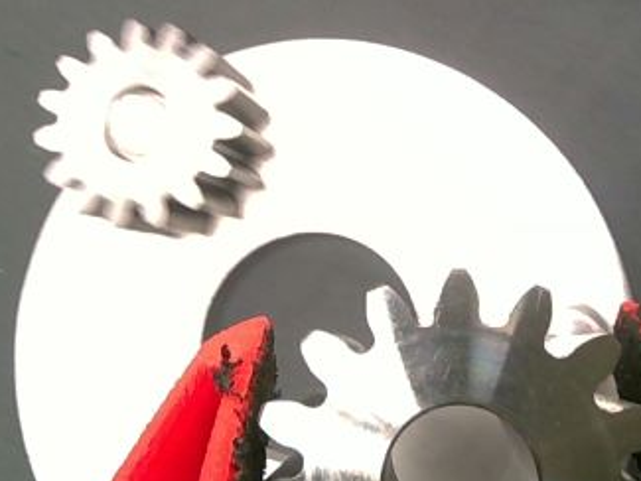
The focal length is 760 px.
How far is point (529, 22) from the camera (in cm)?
18.4
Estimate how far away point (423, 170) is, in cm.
17.4
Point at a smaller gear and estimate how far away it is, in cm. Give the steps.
Pixel: (158, 142)
Opposite edges: (60, 72), (245, 196)
Apparent span = sqrt((245 - 60)^2 + (196 - 72)^2) = 223 px
Actual span: about 4.8 cm
Distance = focal length * actual span / apparent span = 760 * 4.8 / 223 = 16.4 cm
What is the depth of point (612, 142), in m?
0.175
